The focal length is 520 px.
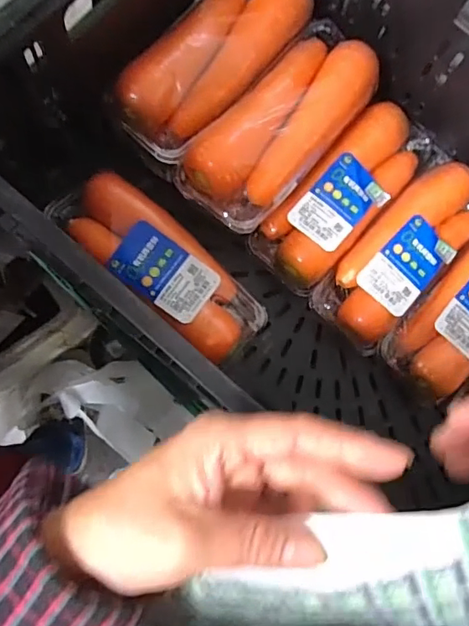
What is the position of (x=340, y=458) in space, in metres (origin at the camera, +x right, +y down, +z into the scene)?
(0.043, 0.059, 0.209)

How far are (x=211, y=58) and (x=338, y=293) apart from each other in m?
0.27

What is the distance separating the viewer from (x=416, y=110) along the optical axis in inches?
22.44

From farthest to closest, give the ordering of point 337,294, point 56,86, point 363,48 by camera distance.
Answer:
point 337,294 → point 363,48 → point 56,86

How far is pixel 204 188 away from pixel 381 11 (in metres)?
0.25

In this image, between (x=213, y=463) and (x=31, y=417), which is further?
(x=31, y=417)

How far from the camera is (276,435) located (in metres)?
0.22

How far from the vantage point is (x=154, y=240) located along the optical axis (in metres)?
0.52

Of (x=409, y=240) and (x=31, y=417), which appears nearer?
(x=409, y=240)

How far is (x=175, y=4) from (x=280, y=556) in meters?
0.50

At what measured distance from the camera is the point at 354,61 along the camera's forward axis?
1.646 feet

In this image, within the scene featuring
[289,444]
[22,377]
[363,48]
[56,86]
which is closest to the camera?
[289,444]

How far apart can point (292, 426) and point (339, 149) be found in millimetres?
411

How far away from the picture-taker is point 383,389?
0.57 m

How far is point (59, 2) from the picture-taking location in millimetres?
380

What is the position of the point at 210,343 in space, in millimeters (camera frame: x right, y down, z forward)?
(-23, 29, 502)

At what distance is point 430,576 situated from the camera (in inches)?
8.64

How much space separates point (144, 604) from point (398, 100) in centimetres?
54.8

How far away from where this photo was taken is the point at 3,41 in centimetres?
36.0

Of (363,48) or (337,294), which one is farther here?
(337,294)

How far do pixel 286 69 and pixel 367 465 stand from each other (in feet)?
1.41

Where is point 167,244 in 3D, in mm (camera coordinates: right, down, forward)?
(-66, -68, 517)

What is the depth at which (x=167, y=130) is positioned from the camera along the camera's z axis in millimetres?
528
